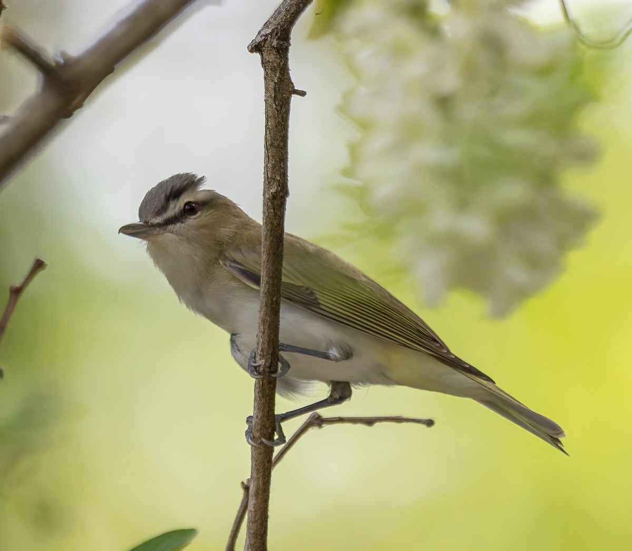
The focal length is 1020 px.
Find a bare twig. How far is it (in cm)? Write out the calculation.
Position in the image: (296, 436)
Edge pixels: (226, 546), (431, 419)
Span in the image = sqrt((431 - 226)^2 + (546 - 419)^2) = 241 px
True span: about 5.6 cm
Distance from the camera = focal length * true span / span in the image = 1020 * 5.6 / 241 = 23.7 cm
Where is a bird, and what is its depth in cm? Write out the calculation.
Position in the image: (312, 308)
Edge pixels: (141, 217), (564, 450)
Span in the image = sqrt((564 - 141)^2 + (450 - 217)^2) = 483 px
True span: about 13.7 cm
Distance from the camera = focal length * true span / span in the image = 1020 * 13.7 / 483 = 28.9 cm
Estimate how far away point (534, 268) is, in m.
0.28
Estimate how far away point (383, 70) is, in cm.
28.5
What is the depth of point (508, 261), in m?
0.28
